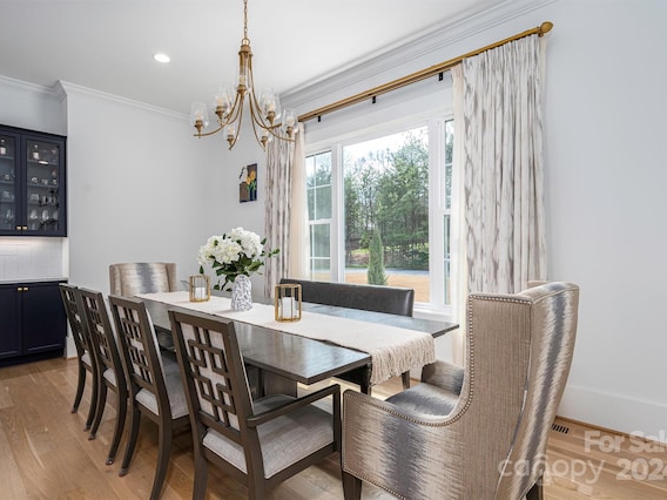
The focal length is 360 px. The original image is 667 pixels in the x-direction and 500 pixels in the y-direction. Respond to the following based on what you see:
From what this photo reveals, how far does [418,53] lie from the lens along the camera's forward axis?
3227mm

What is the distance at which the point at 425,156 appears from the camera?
335 cm

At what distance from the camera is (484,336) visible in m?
1.05

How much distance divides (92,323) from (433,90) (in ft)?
10.1

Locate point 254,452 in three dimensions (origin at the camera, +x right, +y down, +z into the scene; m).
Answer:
(-0.28, 0.72, 1.29)

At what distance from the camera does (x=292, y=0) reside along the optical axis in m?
2.65

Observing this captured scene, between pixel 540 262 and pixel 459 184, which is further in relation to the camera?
pixel 459 184

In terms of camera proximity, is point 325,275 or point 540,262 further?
point 325,275

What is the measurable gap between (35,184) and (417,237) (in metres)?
4.05

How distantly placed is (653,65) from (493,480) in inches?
99.8

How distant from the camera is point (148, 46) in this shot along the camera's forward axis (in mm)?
3269

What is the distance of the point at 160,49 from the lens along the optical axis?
3.33 meters

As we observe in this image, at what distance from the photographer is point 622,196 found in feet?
7.53

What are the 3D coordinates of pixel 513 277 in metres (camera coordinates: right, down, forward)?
(1.27, 0.20, 2.58)

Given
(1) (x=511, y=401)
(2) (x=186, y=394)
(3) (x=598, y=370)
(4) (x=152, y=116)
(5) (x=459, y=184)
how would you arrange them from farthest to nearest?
(4) (x=152, y=116), (5) (x=459, y=184), (3) (x=598, y=370), (2) (x=186, y=394), (1) (x=511, y=401)

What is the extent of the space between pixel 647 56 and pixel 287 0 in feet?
7.74

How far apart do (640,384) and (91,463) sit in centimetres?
326

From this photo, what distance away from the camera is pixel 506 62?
2.64 meters

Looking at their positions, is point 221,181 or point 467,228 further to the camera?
point 221,181

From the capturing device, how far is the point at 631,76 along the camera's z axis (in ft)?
7.39

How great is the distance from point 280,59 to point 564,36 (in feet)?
7.71

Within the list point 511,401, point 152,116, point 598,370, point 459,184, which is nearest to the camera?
point 511,401

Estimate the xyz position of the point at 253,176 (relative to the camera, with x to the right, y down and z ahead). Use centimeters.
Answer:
(-109, -99, 489)
